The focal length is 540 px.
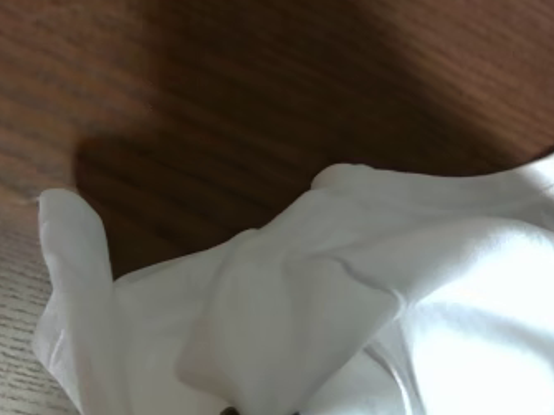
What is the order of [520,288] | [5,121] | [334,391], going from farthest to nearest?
[520,288]
[334,391]
[5,121]

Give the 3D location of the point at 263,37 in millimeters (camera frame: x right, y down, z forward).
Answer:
(-6, -71, 231)

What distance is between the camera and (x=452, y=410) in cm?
25.7

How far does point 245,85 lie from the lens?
0.760 feet

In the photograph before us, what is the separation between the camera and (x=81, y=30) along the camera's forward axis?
213mm

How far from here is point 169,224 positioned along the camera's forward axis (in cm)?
22.9

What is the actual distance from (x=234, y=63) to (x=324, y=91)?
4.2 cm

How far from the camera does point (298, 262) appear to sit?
0.236m

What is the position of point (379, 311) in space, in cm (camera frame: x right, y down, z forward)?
(4.6, 4.7, 24.0)

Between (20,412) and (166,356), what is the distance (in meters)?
0.070

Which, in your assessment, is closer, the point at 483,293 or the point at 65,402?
the point at 65,402

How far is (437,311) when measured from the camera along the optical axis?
0.823 ft

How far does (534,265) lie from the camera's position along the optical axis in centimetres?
25.7

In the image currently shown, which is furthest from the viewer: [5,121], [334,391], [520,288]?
[520,288]

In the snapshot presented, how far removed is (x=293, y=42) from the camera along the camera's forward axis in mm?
235

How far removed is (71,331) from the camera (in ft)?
0.691

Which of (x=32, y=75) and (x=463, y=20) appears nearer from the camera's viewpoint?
(x=32, y=75)

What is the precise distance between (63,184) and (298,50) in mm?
114

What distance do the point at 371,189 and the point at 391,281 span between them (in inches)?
1.68

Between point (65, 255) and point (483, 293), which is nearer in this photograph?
point (65, 255)

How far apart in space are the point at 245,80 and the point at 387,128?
69 mm

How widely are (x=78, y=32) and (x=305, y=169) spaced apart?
0.357 ft

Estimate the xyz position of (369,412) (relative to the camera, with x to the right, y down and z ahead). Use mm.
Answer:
(42, 93, 241)
